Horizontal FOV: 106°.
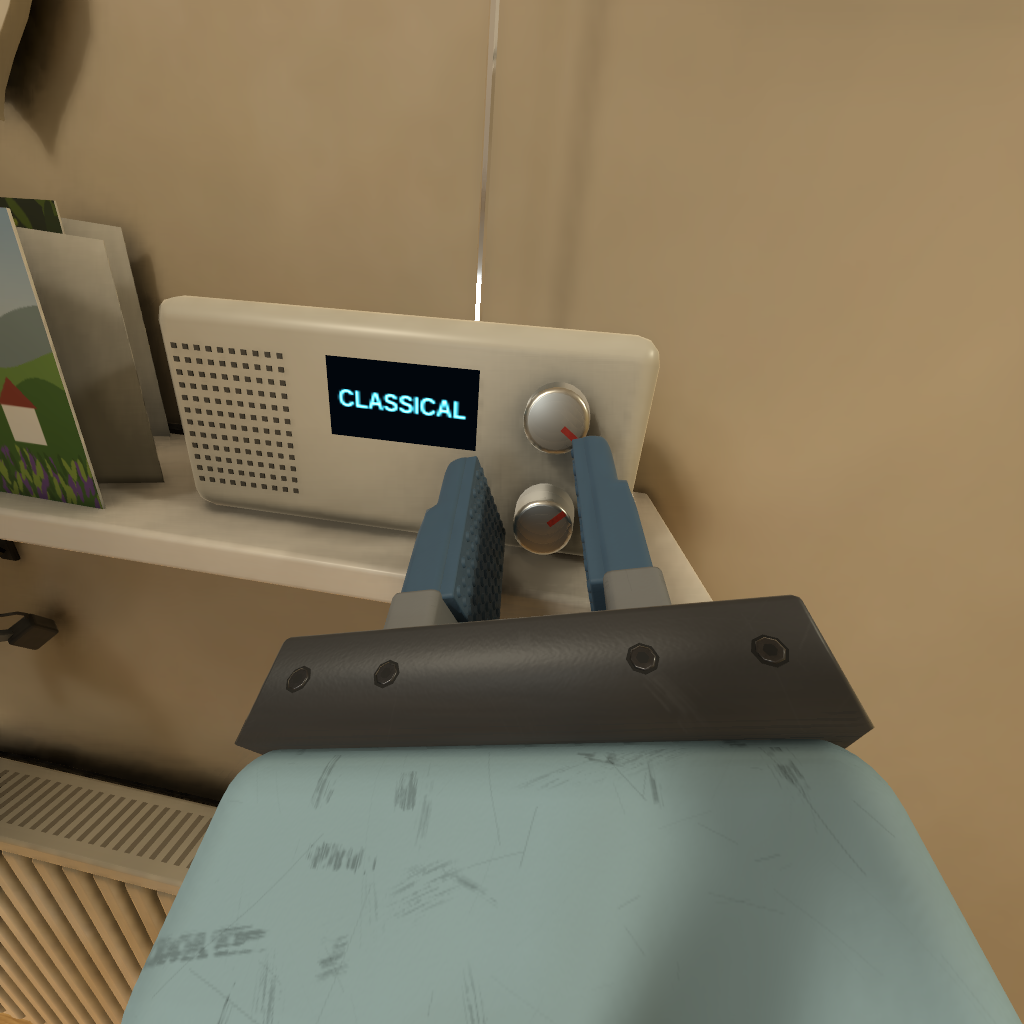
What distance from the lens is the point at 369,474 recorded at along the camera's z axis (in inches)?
6.31

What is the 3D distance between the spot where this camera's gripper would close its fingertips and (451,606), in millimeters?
57

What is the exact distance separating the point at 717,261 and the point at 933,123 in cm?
10.5

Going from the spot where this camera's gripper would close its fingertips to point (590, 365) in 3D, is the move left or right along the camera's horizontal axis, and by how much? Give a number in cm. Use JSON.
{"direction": "right", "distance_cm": 2.0}

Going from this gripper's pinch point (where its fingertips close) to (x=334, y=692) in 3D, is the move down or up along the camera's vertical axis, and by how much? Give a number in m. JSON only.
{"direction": "down", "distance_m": 0.039}

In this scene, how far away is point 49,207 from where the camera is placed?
0.205m

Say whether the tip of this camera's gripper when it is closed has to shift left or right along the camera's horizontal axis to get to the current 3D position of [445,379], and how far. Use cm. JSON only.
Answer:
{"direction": "left", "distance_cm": 3.3}

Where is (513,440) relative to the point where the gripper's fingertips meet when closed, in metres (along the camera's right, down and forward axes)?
(-0.007, -0.020, 0.016)

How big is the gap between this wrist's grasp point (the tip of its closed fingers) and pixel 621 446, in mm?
39

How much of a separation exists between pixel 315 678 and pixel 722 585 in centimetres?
29.2

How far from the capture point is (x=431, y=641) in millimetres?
69

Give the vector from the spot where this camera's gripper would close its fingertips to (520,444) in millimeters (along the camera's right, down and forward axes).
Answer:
(-5, -19, 17)

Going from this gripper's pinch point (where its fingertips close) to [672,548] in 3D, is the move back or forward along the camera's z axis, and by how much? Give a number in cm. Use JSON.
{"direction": "forward", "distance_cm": 5.4}

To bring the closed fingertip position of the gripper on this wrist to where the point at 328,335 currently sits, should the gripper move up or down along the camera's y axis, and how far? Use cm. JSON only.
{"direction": "up", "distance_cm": 5.9}

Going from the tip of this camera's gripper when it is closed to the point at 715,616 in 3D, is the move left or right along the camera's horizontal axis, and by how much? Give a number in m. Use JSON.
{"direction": "right", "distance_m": 0.024}

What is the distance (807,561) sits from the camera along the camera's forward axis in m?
0.271

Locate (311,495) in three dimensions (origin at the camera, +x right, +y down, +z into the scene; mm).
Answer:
(-88, -7, 167)

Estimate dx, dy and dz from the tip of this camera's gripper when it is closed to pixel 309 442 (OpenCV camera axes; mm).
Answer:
(-92, -22, 28)

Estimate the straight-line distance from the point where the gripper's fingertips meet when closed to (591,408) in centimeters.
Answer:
3.8

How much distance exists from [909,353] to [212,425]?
1.199 ft
